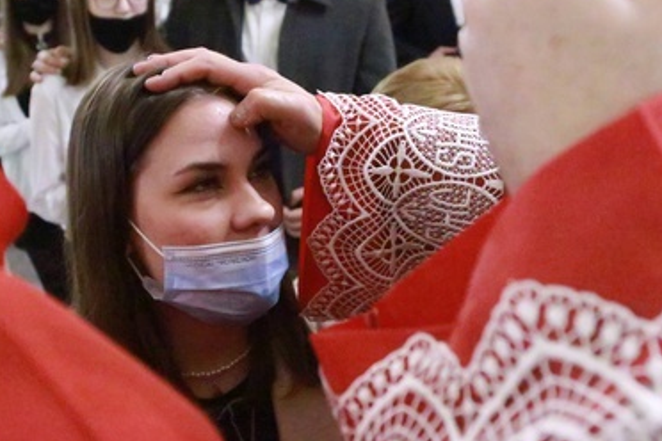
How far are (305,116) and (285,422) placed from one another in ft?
1.99

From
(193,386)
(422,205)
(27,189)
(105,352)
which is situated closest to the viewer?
(105,352)

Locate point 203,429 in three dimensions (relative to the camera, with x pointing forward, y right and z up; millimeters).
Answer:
(854, -106, -174)

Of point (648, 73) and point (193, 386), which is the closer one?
point (648, 73)

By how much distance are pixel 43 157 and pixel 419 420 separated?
118 inches

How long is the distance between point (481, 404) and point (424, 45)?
4.71 meters

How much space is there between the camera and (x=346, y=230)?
1.73m

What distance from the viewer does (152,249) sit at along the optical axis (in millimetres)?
1974

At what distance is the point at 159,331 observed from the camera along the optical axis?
2.06 metres

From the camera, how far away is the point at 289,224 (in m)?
2.41

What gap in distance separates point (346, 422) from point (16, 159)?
10.9ft

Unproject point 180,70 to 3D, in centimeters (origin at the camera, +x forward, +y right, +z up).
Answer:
(184, -28, 28)

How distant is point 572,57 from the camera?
70 cm

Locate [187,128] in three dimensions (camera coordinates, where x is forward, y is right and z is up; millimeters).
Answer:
(1921, -275, 178)

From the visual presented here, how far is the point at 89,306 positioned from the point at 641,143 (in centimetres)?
152

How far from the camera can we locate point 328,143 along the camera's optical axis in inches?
68.2

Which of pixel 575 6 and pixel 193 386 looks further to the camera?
pixel 193 386

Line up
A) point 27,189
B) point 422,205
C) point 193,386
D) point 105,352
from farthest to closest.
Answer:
point 27,189, point 193,386, point 422,205, point 105,352

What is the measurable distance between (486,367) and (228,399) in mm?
1367

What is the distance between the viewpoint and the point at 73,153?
209 centimetres

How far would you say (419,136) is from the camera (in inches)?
68.0

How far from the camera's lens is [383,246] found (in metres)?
1.74

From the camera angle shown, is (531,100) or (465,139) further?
(465,139)
